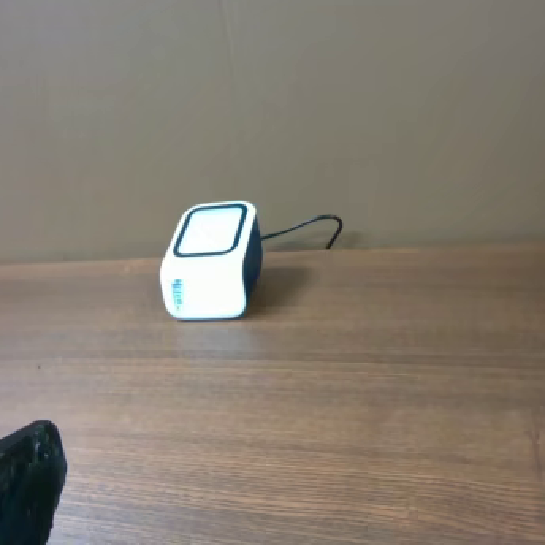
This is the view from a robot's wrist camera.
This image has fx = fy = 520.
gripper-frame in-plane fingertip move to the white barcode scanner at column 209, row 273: 4.1 inches to the left, 6.1 inches down.
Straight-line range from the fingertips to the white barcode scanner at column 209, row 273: 16.8 inches.
